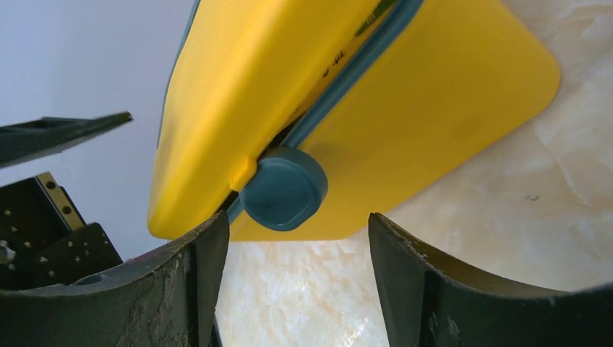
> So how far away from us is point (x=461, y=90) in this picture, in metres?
roughly 0.13 m
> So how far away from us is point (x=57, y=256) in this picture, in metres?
roughly 0.20 m
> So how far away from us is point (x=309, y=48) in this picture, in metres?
roughly 0.10 m
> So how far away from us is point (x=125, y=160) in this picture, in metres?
roughly 0.69 m
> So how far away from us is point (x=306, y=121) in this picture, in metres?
roughly 0.13 m
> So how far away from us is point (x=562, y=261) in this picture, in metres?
roughly 0.16 m
